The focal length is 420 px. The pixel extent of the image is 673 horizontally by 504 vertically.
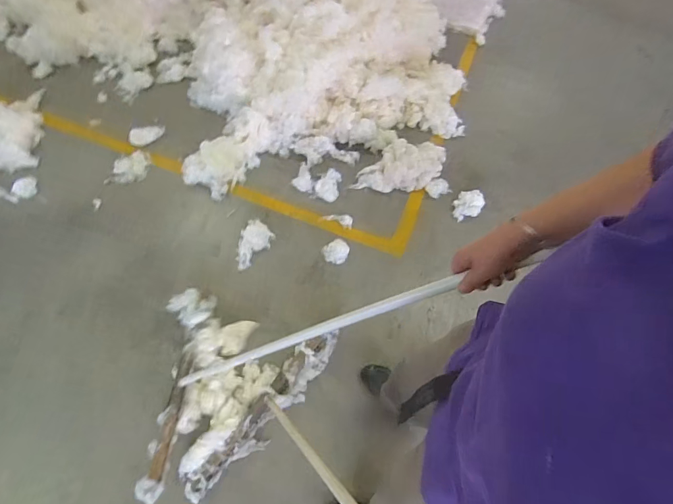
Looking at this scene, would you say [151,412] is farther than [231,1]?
No

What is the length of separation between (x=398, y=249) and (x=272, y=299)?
0.483m

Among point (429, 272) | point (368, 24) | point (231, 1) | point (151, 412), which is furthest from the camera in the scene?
point (231, 1)

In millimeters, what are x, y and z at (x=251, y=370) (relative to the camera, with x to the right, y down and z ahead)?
(-258, 359, 1258)

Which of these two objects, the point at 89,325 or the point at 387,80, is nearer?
the point at 89,325

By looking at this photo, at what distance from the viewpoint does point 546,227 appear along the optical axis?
48.9 cm

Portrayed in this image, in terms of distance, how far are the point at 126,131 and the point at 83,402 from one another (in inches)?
40.36

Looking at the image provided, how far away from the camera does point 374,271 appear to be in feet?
4.806

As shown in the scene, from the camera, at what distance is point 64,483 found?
3.800ft

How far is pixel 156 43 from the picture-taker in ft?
5.993

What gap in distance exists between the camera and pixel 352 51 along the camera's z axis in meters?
1.617

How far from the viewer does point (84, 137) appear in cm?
160.8

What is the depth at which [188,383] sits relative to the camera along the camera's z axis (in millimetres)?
1144

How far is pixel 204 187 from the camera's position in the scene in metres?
1.552

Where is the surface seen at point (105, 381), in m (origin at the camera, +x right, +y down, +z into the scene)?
(-0.727, 0.406, 1.308)

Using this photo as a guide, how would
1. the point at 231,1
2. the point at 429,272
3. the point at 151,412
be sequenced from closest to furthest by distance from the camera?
the point at 151,412 → the point at 429,272 → the point at 231,1

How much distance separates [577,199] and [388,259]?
40.22 inches

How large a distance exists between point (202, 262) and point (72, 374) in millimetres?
521

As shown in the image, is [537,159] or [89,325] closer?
[89,325]

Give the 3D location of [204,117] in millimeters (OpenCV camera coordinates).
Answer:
(-548, -559, 1728)

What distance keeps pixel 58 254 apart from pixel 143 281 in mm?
296

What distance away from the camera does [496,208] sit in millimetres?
1634

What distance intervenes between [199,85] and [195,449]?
1.393 meters
